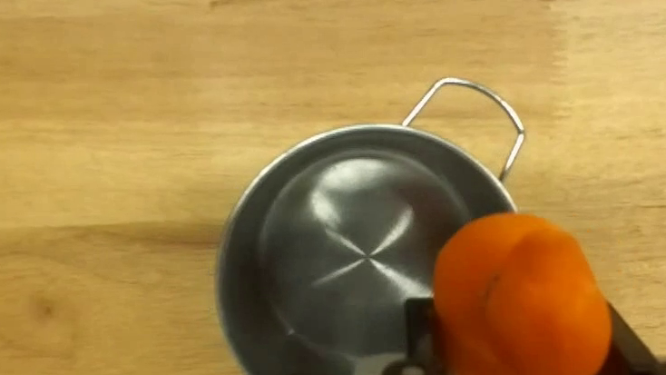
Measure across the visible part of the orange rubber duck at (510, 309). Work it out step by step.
Physical size: about 4.4 cm
Edges: (439, 254), (595, 374)
Size in the image = sqrt((595 - 439)^2 + (374 - 254)^2) = 197 px
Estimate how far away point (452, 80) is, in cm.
25.8
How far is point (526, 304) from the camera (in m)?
0.14
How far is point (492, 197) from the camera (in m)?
0.21
